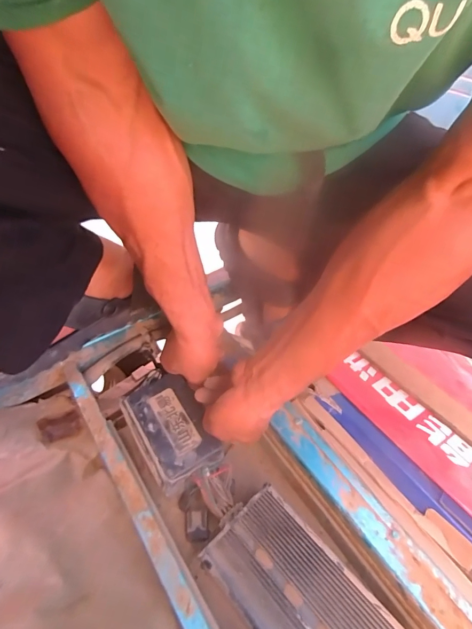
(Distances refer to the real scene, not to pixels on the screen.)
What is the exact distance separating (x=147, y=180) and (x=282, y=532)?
0.369 metres

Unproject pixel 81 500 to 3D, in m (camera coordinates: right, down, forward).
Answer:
(-0.189, 0.228, 0.444)

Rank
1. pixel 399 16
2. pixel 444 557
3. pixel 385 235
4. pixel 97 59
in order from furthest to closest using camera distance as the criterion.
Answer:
pixel 444 557
pixel 385 235
pixel 97 59
pixel 399 16

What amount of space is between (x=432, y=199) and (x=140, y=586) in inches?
17.61

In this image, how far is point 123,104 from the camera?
0.844 feet

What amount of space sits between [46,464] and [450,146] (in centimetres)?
53.0

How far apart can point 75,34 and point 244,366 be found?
0.978 ft

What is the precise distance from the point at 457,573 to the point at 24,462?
0.523 m

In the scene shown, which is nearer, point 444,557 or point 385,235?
point 385,235

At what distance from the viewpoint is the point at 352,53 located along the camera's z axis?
0.169 m

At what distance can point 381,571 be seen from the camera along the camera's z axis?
0.358 meters

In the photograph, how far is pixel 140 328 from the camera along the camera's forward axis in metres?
0.550

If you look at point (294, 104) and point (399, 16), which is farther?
point (294, 104)

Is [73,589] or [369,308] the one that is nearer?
[369,308]

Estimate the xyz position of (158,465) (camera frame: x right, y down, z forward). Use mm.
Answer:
(-87, 171, 411)

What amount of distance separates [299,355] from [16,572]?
31.5cm

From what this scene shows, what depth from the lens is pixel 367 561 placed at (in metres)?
0.375

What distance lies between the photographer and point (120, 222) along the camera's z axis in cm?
31.2

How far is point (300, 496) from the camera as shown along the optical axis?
45.5 centimetres

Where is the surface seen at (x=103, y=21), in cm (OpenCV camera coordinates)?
(-7.6, -16.8, 20.8)

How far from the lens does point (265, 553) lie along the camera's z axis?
14.46 inches

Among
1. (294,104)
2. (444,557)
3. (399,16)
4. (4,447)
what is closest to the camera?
(399,16)

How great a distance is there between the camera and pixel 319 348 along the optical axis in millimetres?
318
